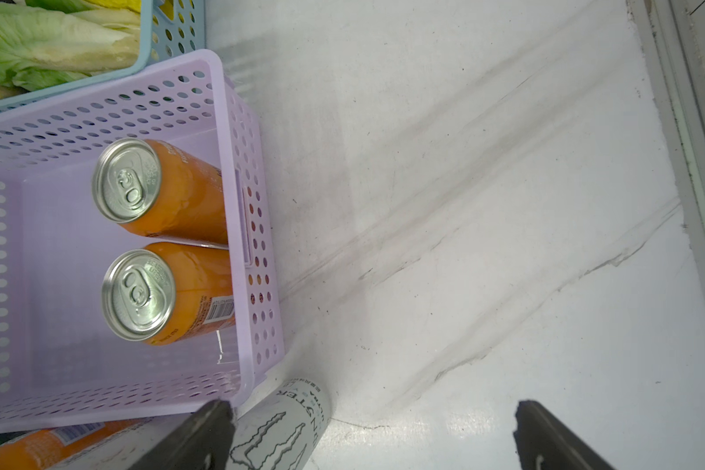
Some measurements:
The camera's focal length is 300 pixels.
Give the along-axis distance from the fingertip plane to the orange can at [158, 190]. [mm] 123 mm
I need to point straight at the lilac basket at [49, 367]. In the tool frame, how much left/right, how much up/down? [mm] 363 mm left; 169 mm down
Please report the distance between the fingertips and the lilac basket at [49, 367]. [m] 0.436 m
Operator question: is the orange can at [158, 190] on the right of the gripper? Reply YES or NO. NO
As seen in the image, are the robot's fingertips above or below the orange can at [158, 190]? below
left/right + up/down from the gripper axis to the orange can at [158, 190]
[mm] 142 mm left; 34 mm up
